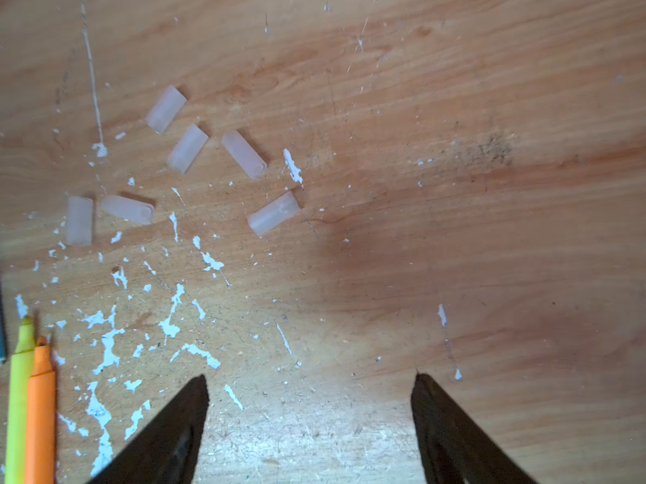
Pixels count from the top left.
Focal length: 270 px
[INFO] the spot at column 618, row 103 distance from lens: 17.8 cm
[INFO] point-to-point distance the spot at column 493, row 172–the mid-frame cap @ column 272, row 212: 15.0 cm
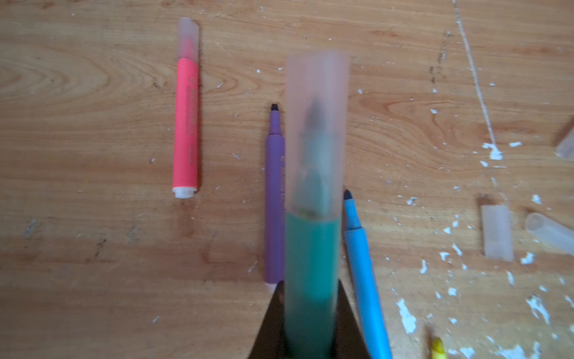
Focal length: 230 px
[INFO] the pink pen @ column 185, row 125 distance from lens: 16.9 cm
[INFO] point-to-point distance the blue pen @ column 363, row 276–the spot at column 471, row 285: 8.3 cm
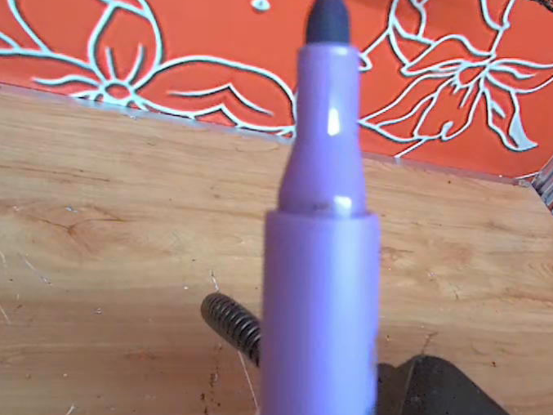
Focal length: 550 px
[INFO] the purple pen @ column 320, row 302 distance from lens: 6.4 cm
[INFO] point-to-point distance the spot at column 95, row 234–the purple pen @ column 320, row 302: 42.4 cm
